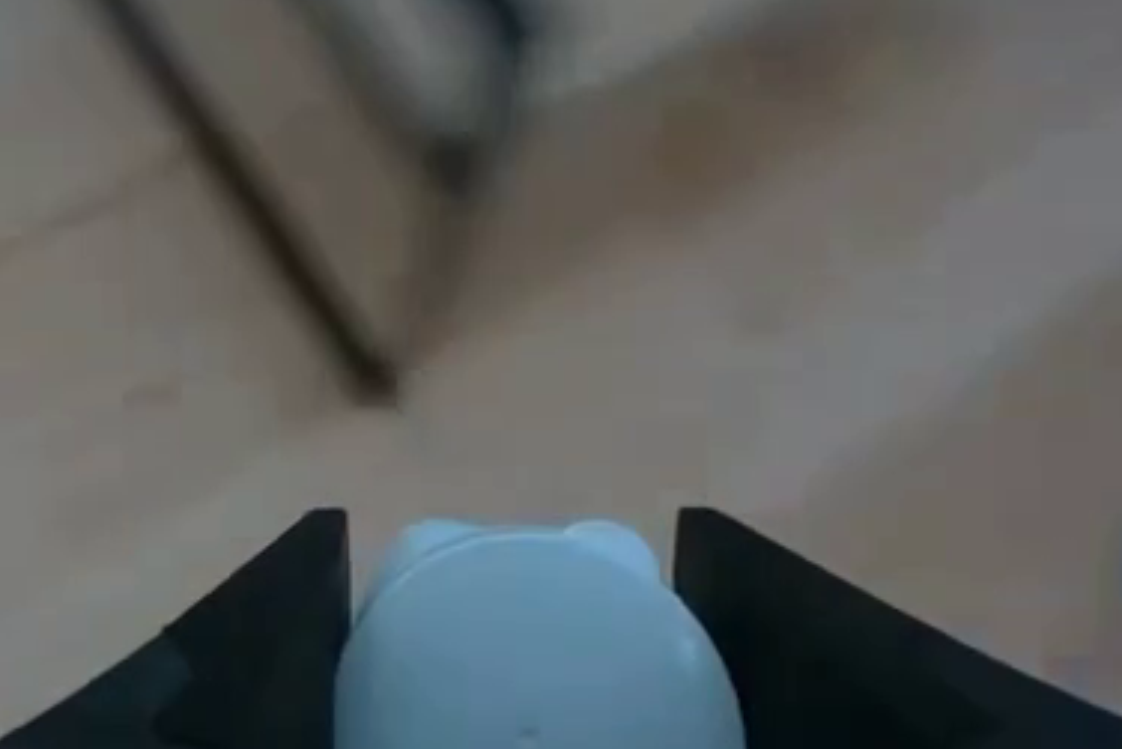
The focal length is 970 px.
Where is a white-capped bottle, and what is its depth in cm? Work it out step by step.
Pixel: (538, 720)
Edges: (335, 719), (741, 719)
Size in pixels = 741 − 335 = 406 px
Physical size ≈ 3.5 cm
Distance from the camera = focal length × physical size ÷ size in pixels = 970 × 3.5 ÷ 406 = 8.4 cm
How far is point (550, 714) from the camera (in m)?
0.081
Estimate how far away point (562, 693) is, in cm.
8.1
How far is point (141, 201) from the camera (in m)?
0.284
